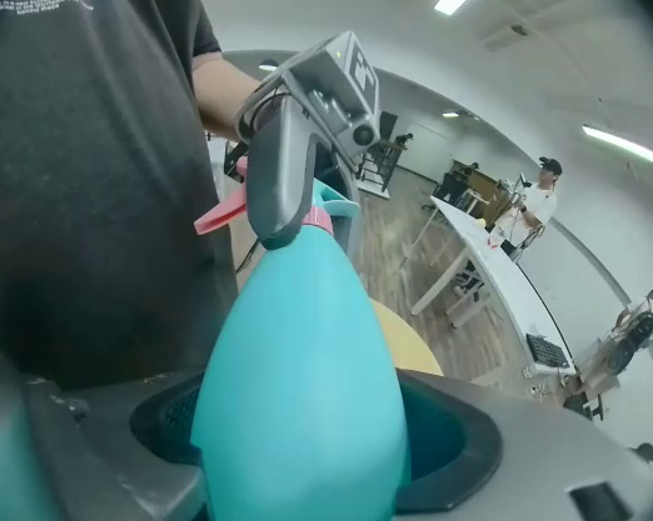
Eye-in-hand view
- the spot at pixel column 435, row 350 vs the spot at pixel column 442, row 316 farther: the spot at pixel column 442, row 316
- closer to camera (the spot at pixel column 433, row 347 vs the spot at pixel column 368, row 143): the spot at pixel column 368, row 143
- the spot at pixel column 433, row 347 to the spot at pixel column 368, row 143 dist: 1.83m
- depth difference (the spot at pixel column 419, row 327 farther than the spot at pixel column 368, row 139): 1.45m
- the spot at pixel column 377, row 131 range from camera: 0.15m
